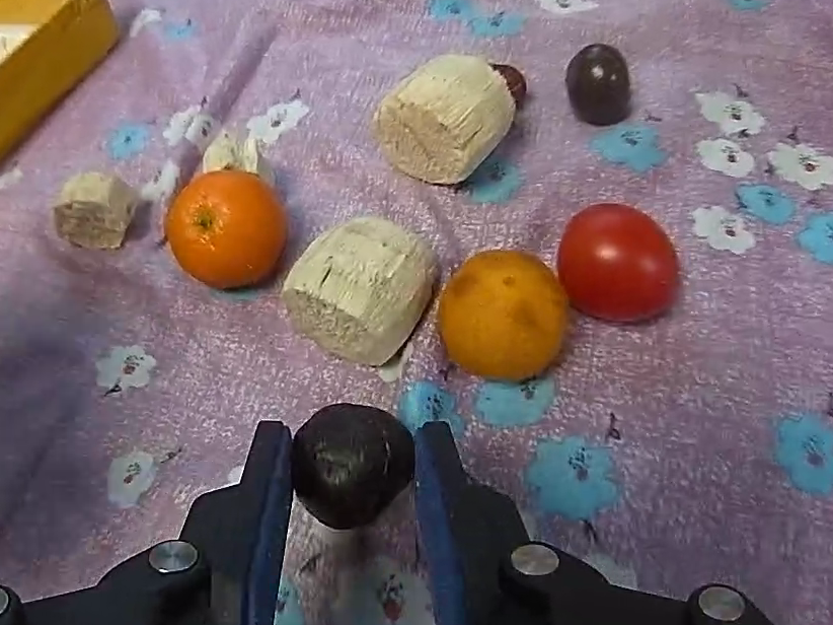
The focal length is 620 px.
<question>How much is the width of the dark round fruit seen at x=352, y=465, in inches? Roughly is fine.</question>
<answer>~1 in</answer>
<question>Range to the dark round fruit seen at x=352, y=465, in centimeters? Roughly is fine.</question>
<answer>~12 cm</answer>
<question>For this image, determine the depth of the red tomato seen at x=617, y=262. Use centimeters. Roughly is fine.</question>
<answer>~14 cm</answer>
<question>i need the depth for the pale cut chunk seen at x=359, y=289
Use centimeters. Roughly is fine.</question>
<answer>~15 cm</answer>
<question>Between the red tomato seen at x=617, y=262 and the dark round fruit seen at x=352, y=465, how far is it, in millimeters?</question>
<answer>~79 mm</answer>
